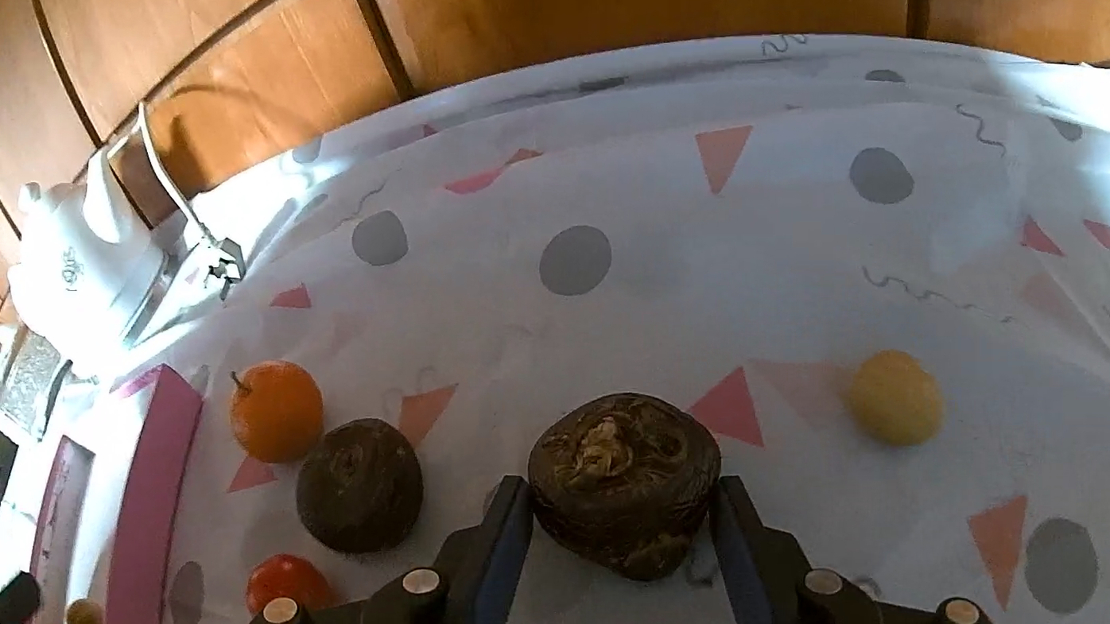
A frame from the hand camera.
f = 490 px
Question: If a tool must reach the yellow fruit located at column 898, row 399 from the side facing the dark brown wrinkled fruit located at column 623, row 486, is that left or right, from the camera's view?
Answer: left

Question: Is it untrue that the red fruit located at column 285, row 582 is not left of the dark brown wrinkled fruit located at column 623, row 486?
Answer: yes

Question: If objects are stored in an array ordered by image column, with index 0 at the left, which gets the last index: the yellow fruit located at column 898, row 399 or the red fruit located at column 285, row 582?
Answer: the yellow fruit

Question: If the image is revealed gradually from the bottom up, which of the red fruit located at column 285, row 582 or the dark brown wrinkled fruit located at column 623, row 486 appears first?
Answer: the red fruit

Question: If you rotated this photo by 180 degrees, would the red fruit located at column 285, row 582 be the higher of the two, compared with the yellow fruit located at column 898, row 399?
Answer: yes

